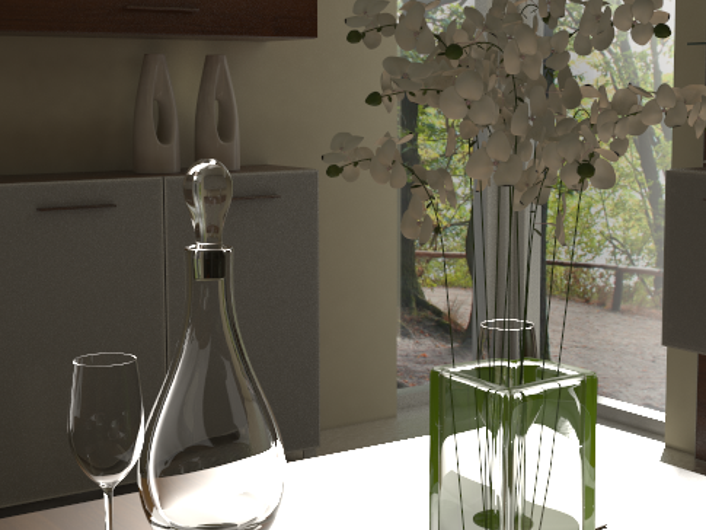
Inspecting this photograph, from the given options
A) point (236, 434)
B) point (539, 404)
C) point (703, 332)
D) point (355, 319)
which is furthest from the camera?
point (355, 319)

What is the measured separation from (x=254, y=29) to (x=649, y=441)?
2.07 meters

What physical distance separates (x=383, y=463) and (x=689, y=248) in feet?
8.16

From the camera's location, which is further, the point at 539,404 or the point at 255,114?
the point at 255,114

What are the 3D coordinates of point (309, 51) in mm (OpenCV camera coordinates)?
(-159, -780, 4703)

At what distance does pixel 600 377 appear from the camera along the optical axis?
5.09 meters

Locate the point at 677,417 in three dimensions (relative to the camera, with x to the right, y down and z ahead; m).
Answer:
(1.16, 0.54, 4.61)

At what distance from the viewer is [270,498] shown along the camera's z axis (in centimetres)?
134

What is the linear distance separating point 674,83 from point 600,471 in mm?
3035

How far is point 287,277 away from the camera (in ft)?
14.3

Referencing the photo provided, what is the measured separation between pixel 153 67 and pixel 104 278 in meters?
0.71

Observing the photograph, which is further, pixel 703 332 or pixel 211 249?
pixel 703 332

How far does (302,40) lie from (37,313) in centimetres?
146

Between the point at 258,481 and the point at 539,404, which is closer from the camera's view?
the point at 539,404

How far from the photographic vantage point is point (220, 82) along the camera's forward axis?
4302 millimetres

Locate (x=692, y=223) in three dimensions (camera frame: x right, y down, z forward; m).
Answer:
(1.05, -0.13, 3.98)

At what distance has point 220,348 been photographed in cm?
133

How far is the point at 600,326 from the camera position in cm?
507

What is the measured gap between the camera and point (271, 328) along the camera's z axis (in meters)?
4.35

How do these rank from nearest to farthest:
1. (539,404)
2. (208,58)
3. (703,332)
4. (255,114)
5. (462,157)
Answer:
(539,404) → (703,332) → (208,58) → (255,114) → (462,157)

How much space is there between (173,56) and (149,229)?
2.29ft

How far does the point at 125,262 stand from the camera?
4.02m

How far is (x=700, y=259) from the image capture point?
397 cm
